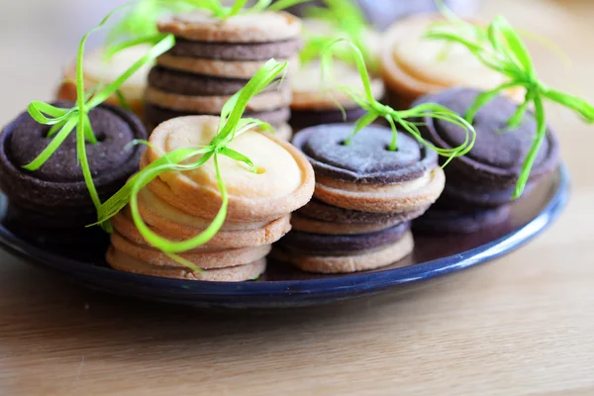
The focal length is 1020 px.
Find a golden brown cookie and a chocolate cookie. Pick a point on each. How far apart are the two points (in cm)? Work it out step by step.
Golden brown cookie: at (217, 241), depth ≈ 33.7 cm
Chocolate cookie: at (364, 154), depth ≈ 37.2 cm
Offset across the image ≈ 5.9 cm
Depth offset = 37.2 − 33.7 = 3.5 cm
Straight-line distance = √(offset across the image² + depth offset²) = √(5.9² + 3.5²) = 6.9 cm
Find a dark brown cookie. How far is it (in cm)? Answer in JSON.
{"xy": [170, 114], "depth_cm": 39.9}
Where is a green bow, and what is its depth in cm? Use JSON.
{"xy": [194, 162], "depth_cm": 33.8}
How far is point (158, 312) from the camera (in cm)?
36.8
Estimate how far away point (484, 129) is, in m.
0.411
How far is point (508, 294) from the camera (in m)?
0.397
